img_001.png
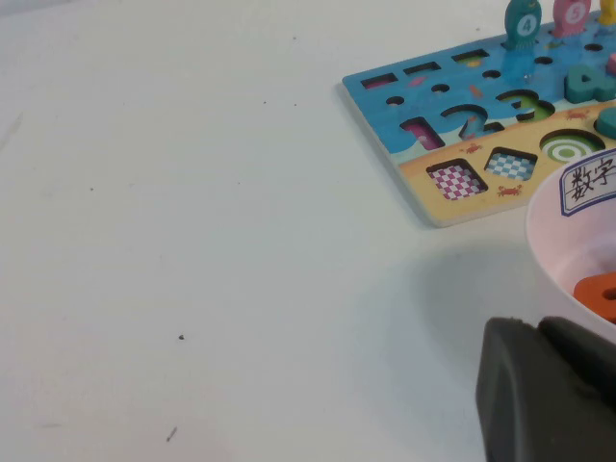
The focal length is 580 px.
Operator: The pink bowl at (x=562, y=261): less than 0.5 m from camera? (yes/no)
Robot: Yes
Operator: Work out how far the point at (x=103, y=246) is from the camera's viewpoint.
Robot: About 0.323 m
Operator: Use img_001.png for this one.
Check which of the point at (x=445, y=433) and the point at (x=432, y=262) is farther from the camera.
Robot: The point at (x=432, y=262)
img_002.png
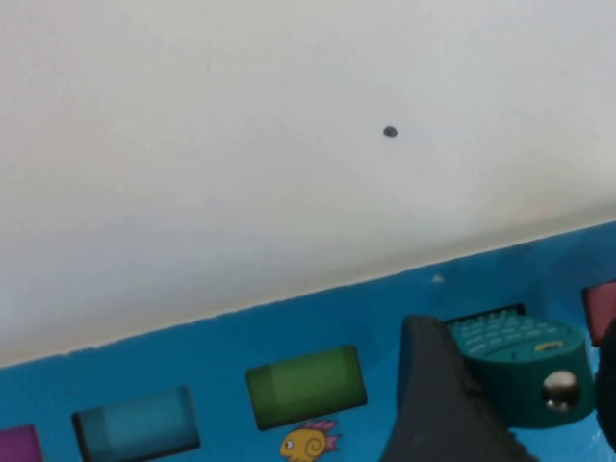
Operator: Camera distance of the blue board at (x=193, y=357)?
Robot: About 0.126 m
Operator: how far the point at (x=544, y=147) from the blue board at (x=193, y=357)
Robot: About 0.096 m
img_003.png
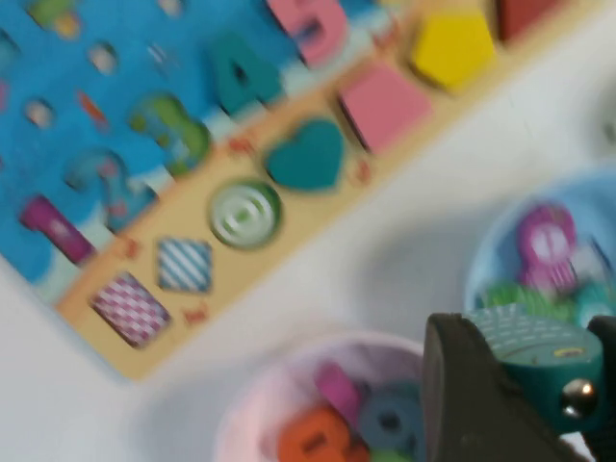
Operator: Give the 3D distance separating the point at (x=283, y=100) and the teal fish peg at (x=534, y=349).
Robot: About 0.174 m
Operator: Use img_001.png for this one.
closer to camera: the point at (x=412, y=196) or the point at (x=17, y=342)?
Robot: The point at (x=17, y=342)
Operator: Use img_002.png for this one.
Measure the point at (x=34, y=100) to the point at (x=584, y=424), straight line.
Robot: About 0.143 m
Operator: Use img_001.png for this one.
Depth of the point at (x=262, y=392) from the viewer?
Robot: About 0.248 m
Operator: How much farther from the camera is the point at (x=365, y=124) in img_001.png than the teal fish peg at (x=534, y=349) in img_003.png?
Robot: 0.275 m
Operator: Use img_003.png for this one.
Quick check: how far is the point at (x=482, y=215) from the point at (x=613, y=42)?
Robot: About 0.096 m
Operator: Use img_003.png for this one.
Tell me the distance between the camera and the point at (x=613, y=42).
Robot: About 0.263 m
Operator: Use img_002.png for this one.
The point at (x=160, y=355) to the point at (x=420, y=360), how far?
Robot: About 0.060 m
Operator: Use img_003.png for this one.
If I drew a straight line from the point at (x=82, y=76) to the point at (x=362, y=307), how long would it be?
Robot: About 0.158 m
